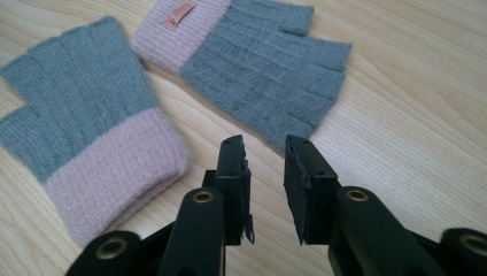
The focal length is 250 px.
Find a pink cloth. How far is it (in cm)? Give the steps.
Position in the image: (134, 160)
Endpoints: (62, 217), (173, 131)
Span in pixels = sqrt((173 - 62)**2 + (217 - 131)**2) = 140 px
Physical span ~ 8.7 cm
Depth = focal length * physical span / span in pixels = 250 * 8.7 / 140 = 15.5 cm
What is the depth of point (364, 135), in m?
0.168
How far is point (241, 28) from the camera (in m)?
0.189
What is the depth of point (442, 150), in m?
0.162
